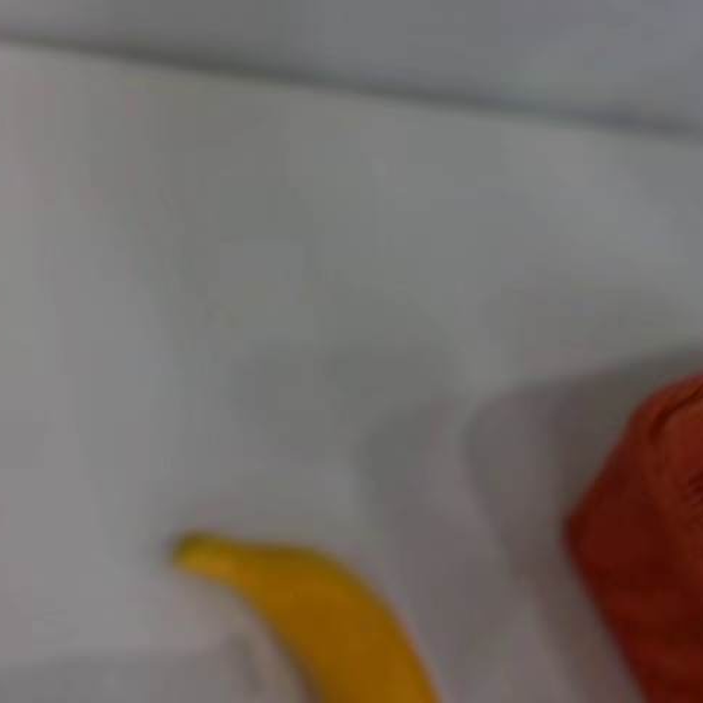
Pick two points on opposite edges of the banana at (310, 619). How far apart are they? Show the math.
True size ≈ 3.9 cm
Endpoints: (284, 647), (353, 575)
Size in the image = √((353 - 284)² + (647 - 575)²) = 100 px
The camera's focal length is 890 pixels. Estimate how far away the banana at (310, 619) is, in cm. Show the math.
Depth = focal length · true size / size in the image = 890 · 3.9 / 100 = 34.7 cm
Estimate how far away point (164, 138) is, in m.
0.451
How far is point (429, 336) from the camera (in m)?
0.467
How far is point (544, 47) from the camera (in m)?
0.554
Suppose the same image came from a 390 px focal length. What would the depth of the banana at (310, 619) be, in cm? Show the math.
Depth = focal length · true size / size in the image = 390 · 3.9 / 100 = 15.2 cm
